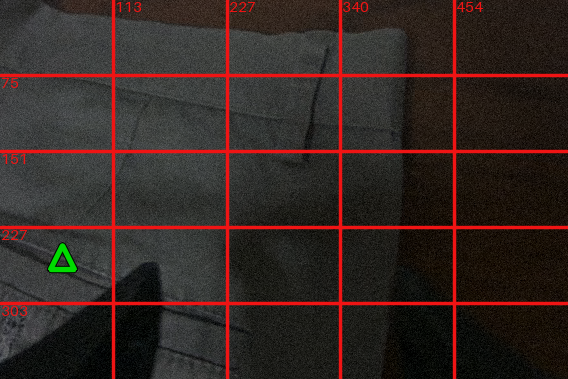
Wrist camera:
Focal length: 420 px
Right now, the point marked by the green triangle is 9.9 cm from the gripper tips.
